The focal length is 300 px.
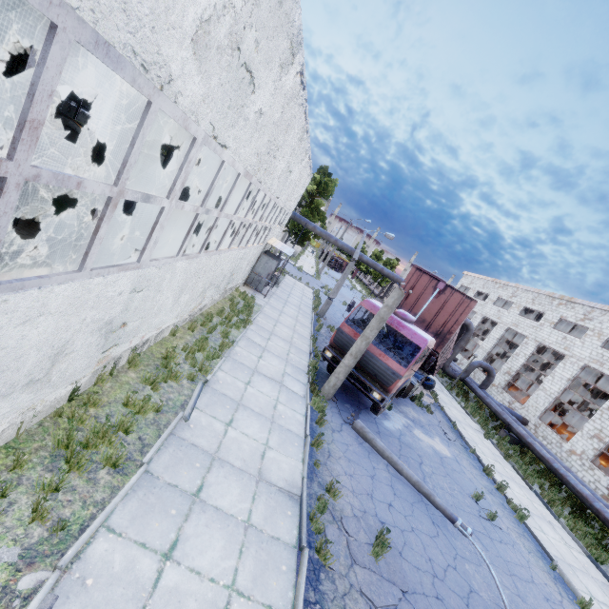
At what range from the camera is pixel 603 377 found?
3775cm

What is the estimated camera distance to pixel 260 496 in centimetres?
588

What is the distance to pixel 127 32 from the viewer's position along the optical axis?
2.65 m

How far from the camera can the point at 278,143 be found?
8820mm

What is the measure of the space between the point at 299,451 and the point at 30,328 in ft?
20.2

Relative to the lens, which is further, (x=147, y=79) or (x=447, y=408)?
(x=447, y=408)

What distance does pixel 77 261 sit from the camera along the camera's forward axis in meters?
3.87

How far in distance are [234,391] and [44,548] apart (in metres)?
4.96

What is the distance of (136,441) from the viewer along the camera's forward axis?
549 centimetres

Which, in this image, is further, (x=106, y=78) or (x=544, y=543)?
(x=106, y=78)

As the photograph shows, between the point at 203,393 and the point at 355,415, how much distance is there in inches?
231

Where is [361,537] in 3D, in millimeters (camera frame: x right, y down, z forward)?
(1176, 4832, 6324)

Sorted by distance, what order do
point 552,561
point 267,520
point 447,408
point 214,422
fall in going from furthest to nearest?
point 447,408, point 552,561, point 214,422, point 267,520

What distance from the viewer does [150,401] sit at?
6.49m

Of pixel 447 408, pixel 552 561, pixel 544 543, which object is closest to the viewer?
pixel 552 561

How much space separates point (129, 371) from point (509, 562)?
1114 centimetres

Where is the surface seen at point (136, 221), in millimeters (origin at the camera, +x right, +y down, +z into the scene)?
(-9721, -4819, 17625)

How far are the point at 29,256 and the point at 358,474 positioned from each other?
10942 millimetres

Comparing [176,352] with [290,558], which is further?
[176,352]

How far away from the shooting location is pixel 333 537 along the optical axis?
19.4ft

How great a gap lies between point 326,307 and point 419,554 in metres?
15.9

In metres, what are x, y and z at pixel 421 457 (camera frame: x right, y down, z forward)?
(4.22, 5.53, 11.02)

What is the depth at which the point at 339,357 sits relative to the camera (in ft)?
37.5
